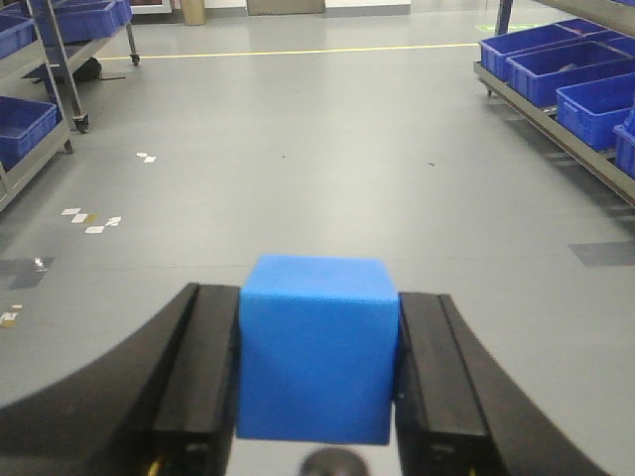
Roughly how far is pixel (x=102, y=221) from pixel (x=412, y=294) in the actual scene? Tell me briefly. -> About 2.06 metres apart.
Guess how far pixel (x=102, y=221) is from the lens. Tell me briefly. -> Looks like 1.98 metres.
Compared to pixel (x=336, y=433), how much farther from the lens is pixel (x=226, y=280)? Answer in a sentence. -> That's about 1.54 metres.
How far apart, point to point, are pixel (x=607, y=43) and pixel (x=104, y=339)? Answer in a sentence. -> They're about 2.56 metres apart.
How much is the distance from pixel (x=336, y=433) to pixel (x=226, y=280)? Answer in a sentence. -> It's about 1.58 metres.
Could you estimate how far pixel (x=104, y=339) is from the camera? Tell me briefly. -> Around 1.44 metres.
